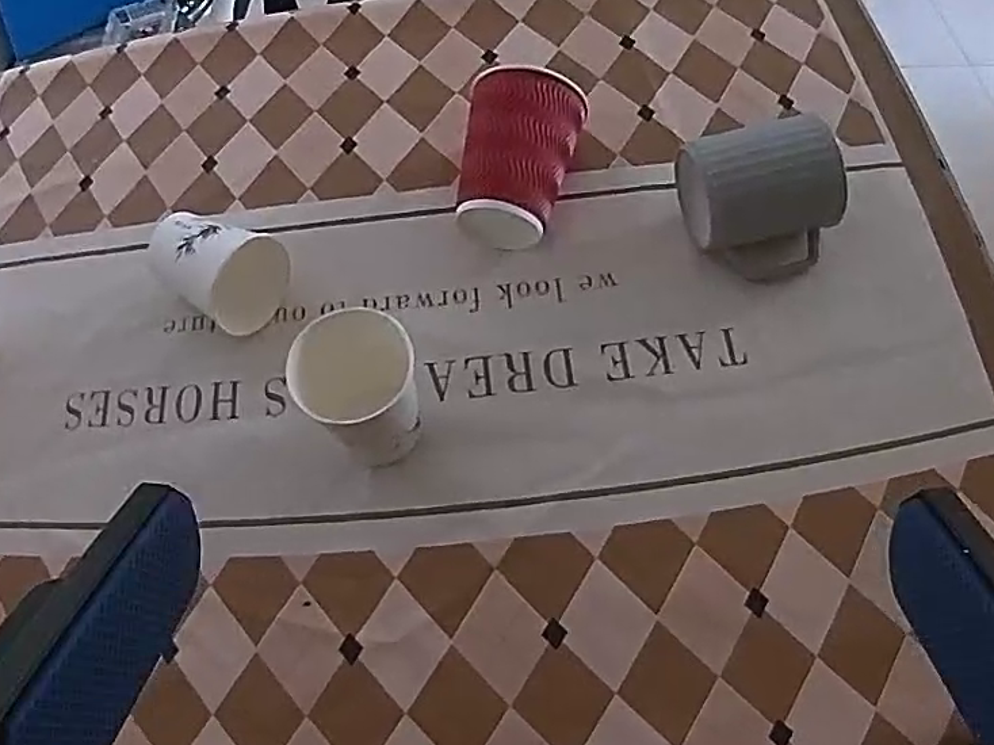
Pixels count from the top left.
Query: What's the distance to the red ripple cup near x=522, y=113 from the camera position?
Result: It's about 59.4 centimetres away.
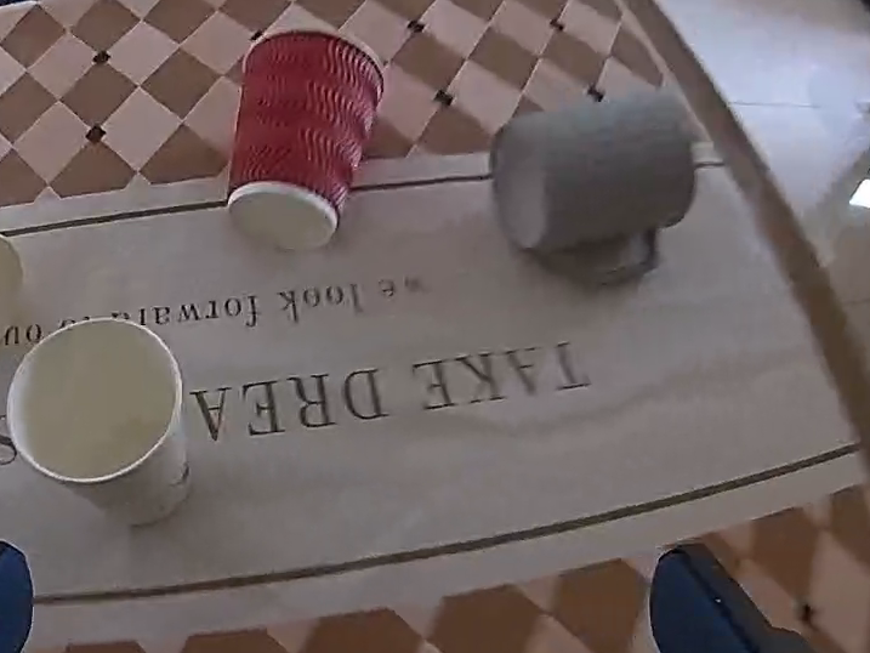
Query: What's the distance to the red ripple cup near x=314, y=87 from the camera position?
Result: It's about 41.5 centimetres away.
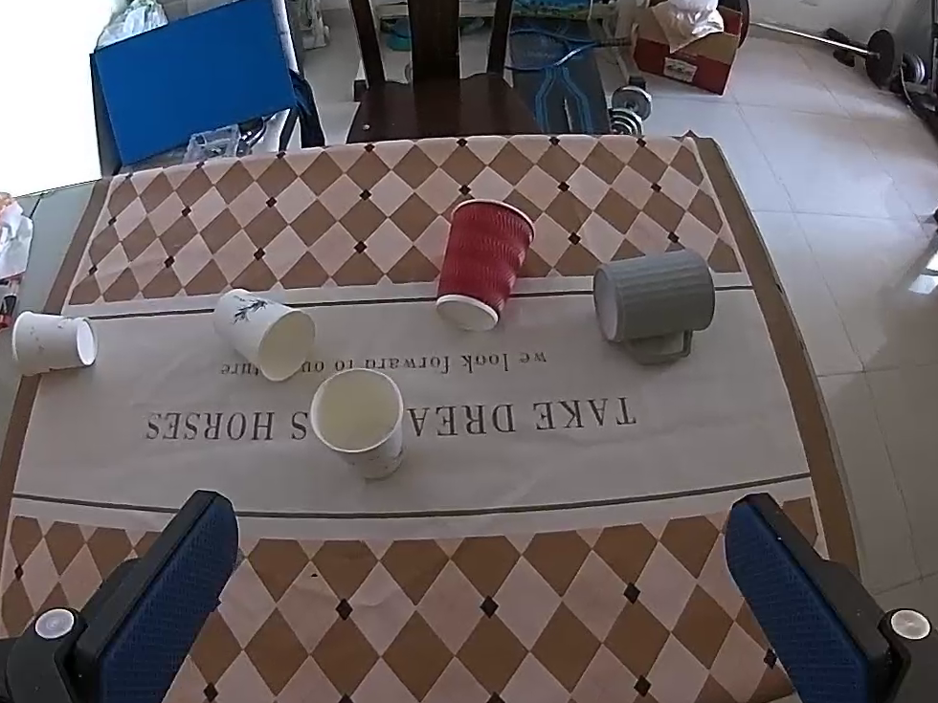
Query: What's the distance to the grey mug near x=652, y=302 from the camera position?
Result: It's about 55.0 centimetres away.
